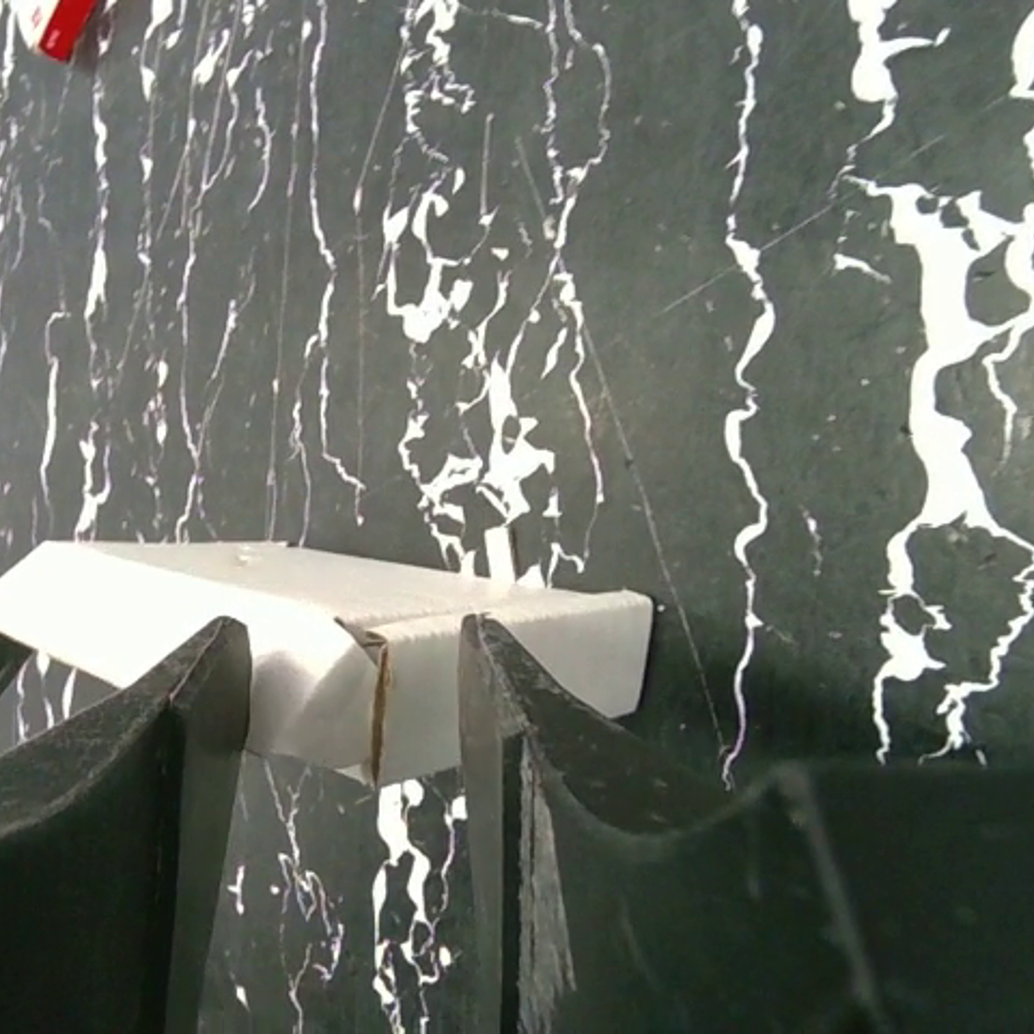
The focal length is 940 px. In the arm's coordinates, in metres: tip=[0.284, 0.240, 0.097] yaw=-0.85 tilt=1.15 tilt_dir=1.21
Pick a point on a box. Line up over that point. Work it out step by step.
Box: at (311, 647)
Going straight down, the gripper lands at: (372, 636)
Gap right in the picture ≈ -0.007 m
Gap up in the picture ≈ -0.002 m
Picture right, in the arm's axes = (cos(yaw), sin(yaw)) = (cos(-0.85), sin(-0.85)) = (0.660, -0.751)
Picture up, in the arm's axes = (-sin(yaw), cos(yaw)) = (0.751, 0.660)
Move = gap right × picture right + gap up × picture up = -0.007 × (0.660, -0.751) + (-0.002) × (0.751, 0.660) = (-0.006, 0.004) m
Goal = tip + move = (0.284, 0.240) + (-0.006, 0.004) = (0.278, 0.244) m
Distance to move = √((-0.006)² + 0.004²) = 0.007 m
Already lined up (within 0.02 m)? 0.007 < 0.02, so yes
